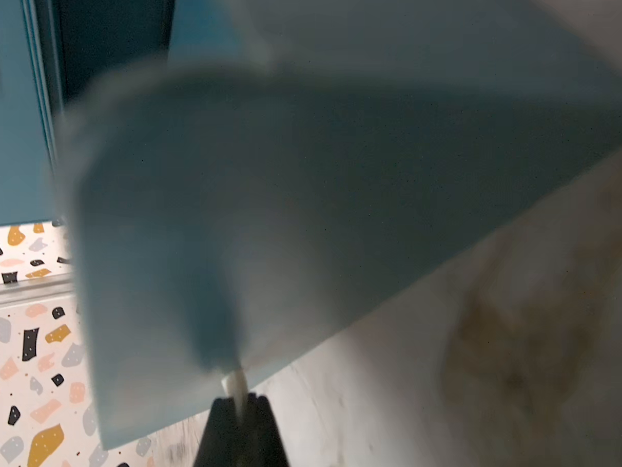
Tell me the distance from the viewpoint to the surface at (39, 150). Round it. 13 cm
camera to the surface at (42, 26) distance pls
Round it. 10 cm
Depth reading at the surface at (572, 441)? Round it. 7 cm
